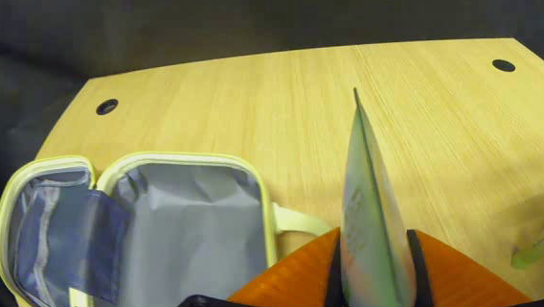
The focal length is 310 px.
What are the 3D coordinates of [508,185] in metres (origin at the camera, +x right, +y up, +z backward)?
(0.310, -0.065, -0.324)

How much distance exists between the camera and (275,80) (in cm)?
59.3

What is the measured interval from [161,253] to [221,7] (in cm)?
50.3

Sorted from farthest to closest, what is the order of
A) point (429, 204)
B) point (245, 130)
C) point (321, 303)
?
point (245, 130) → point (429, 204) → point (321, 303)

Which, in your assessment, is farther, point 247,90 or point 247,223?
point 247,90

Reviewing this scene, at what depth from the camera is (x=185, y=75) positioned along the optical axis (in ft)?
2.171

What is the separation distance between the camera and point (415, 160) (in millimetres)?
395

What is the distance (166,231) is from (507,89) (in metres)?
0.653

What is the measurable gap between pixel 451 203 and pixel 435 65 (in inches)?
14.90

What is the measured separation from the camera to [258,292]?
0.100 meters

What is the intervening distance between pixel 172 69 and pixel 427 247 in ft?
2.291

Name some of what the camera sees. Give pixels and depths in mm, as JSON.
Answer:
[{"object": "wooden table", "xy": [437, 116], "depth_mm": 447}, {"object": "small yellow suitcase", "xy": [188, 231], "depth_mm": 379}]

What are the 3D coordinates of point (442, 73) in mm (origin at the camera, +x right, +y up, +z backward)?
(338, 180, -526)

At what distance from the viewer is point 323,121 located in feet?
1.604

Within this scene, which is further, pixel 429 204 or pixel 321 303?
pixel 429 204

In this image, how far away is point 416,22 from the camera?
1.798 feet

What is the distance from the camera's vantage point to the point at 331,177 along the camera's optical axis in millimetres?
410

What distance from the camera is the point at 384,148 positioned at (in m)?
0.425
